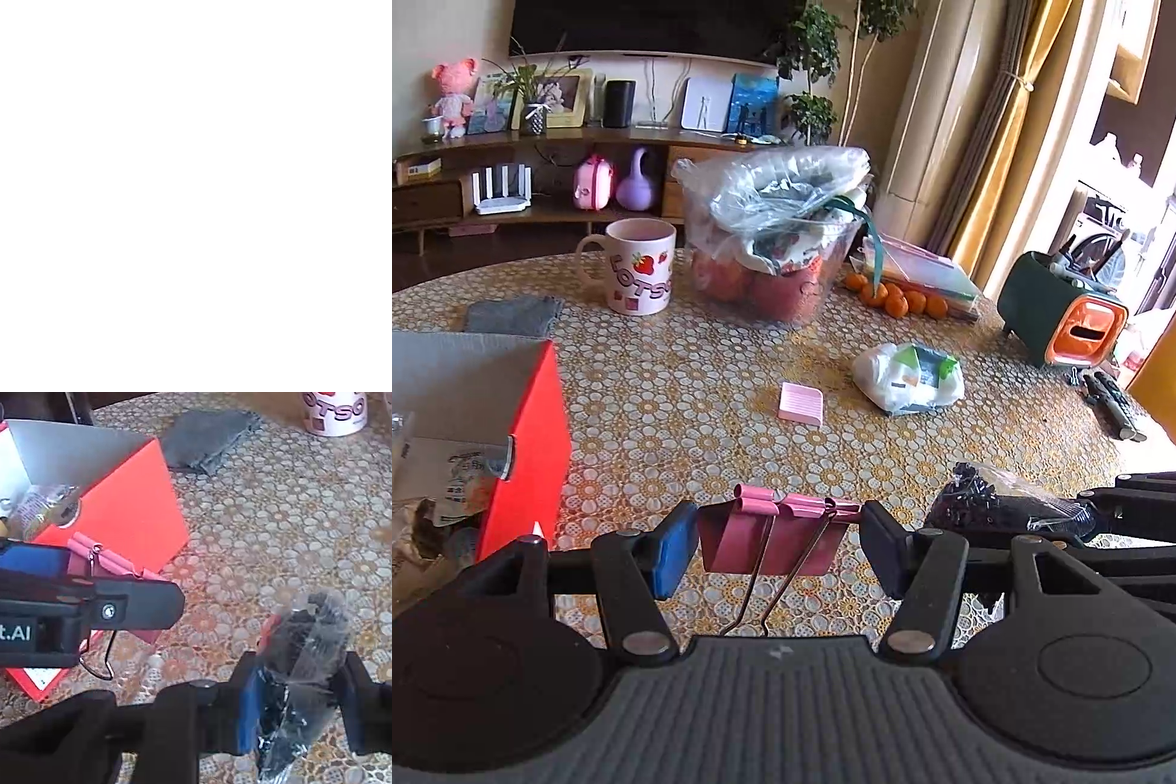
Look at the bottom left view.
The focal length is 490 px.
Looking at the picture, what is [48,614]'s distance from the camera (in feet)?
0.422

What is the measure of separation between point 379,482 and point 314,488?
6.4 cm

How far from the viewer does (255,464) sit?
0.516 meters

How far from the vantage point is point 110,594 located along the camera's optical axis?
0.534 feet

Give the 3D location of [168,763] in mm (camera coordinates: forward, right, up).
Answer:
(70, -5, -26)

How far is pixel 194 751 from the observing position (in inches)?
2.91

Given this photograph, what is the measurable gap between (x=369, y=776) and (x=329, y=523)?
23.4cm

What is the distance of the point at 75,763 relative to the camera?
0.234ft

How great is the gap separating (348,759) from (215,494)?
31.0cm

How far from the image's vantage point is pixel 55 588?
139mm

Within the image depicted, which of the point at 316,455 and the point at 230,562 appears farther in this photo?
the point at 316,455

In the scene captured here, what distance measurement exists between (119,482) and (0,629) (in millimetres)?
259

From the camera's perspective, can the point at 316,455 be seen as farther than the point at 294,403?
No

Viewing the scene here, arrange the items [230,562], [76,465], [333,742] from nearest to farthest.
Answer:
[333,742], [230,562], [76,465]

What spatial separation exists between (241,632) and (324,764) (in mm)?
121

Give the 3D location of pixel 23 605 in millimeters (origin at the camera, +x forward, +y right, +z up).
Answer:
(121, -45, -5)

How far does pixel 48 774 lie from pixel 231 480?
46.2 centimetres

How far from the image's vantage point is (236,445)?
21.89 inches

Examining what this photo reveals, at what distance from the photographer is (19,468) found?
22.62 inches

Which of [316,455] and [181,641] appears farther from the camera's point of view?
[316,455]

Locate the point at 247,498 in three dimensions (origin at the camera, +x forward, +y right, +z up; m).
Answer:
(0.475, 0.050, 0.089)

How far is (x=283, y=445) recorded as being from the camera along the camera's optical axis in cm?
53.4

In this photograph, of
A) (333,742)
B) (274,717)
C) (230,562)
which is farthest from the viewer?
(230,562)
